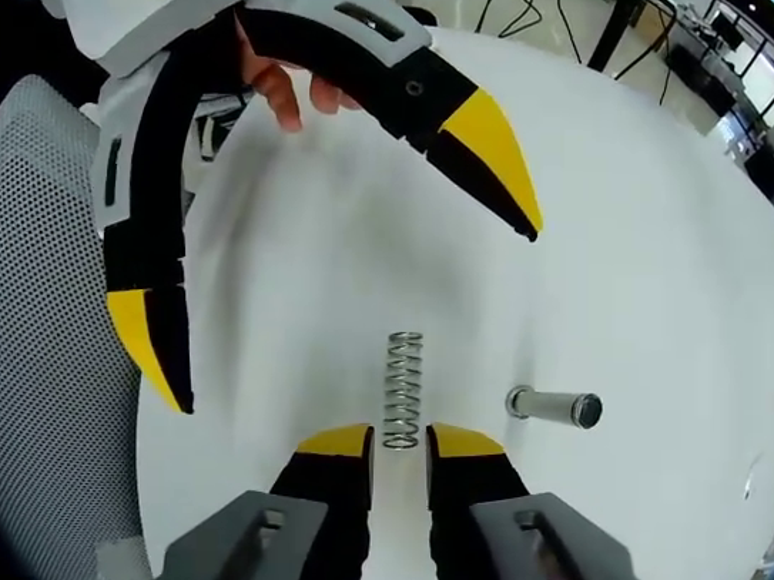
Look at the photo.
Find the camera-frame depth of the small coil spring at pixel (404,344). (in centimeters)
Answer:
13.2
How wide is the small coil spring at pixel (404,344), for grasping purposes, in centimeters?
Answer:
1.5
